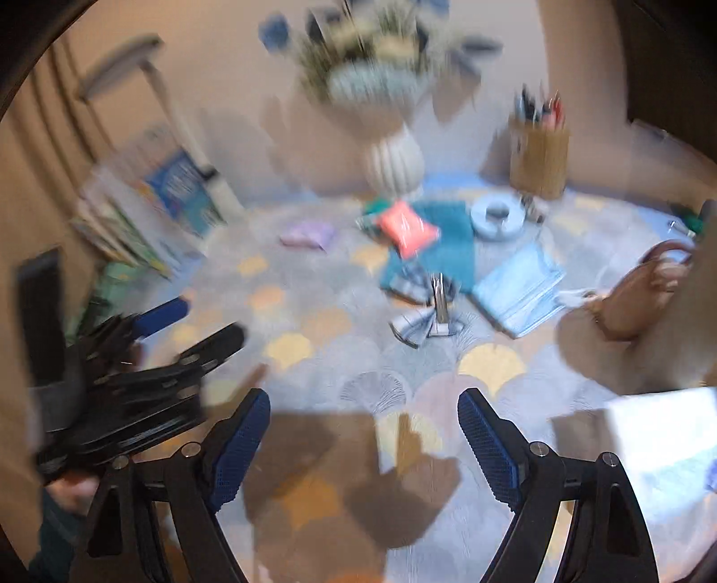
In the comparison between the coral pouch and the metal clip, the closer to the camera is the metal clip.
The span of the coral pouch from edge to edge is 0.044 m.
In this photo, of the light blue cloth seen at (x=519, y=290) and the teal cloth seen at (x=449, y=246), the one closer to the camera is the light blue cloth.
